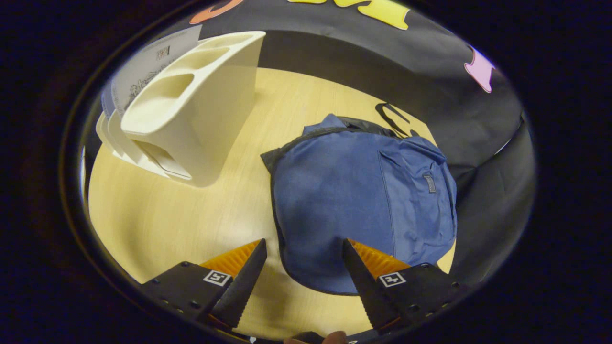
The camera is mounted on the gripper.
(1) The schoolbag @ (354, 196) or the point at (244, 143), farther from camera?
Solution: point at (244, 143)
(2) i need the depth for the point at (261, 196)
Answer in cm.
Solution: 24.2
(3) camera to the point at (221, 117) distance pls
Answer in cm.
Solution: 16.7
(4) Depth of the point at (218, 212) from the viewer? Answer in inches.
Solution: 8.5
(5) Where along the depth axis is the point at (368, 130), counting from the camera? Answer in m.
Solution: 0.279
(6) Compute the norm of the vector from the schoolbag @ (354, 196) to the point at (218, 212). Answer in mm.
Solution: 206
